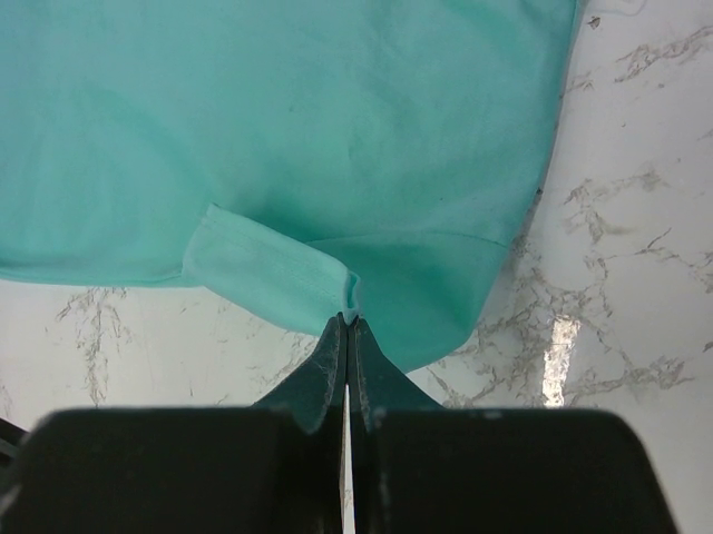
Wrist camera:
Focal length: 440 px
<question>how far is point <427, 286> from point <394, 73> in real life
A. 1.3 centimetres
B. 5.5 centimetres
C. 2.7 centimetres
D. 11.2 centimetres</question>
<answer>D</answer>
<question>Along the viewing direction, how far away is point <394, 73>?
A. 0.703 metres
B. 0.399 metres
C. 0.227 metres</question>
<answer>C</answer>
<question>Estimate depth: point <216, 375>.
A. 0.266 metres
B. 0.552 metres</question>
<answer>A</answer>
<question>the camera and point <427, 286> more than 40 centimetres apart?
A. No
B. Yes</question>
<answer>A</answer>
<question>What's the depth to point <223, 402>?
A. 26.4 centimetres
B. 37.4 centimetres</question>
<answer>A</answer>
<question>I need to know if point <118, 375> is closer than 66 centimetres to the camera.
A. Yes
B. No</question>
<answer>A</answer>
